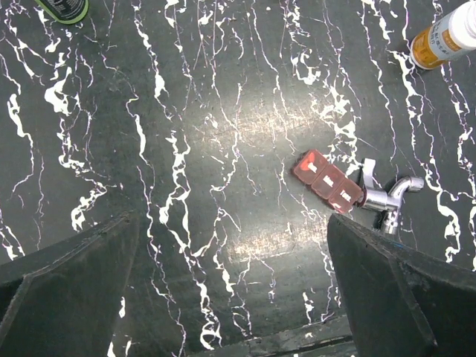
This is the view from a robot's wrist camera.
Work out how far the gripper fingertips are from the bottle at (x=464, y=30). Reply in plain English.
About 356 mm straight-line.
